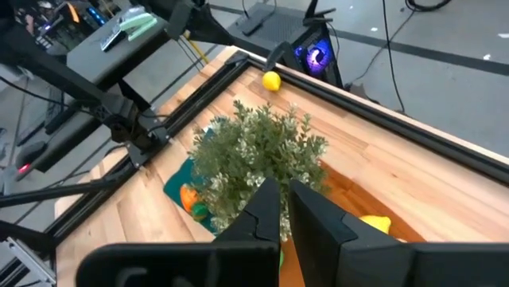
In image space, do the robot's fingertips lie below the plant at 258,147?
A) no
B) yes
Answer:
B
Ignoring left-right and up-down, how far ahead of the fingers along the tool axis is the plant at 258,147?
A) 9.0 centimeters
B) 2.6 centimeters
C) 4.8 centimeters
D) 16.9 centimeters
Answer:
D
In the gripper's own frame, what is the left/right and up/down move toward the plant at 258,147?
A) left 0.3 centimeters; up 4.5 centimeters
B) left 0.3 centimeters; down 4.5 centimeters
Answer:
B
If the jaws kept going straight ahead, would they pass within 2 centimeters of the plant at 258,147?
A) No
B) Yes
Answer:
A
